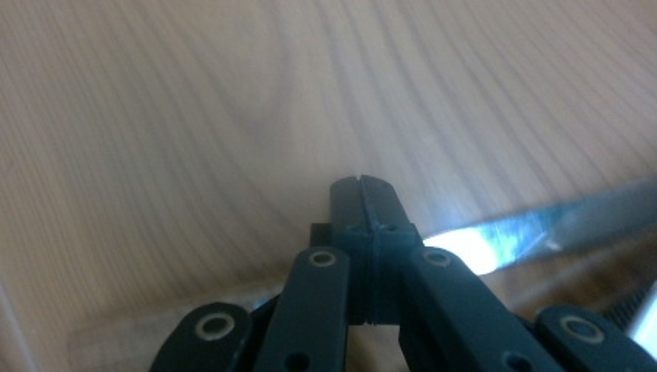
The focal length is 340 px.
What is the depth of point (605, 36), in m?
0.113
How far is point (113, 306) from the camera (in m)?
0.115
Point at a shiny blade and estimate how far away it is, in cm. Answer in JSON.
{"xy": [543, 225], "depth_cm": 10.8}
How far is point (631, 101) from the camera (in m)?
0.110
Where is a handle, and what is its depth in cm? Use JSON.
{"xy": [140, 330], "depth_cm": 11.3}
